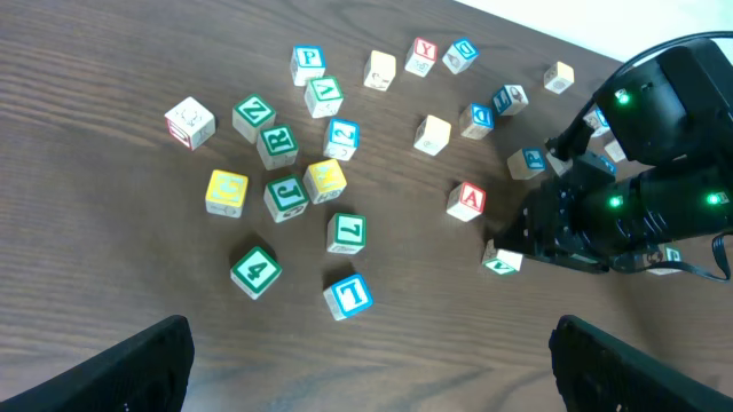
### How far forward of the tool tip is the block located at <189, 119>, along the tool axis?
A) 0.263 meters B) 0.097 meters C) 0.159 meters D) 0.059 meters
A

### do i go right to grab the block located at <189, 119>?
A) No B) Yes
A

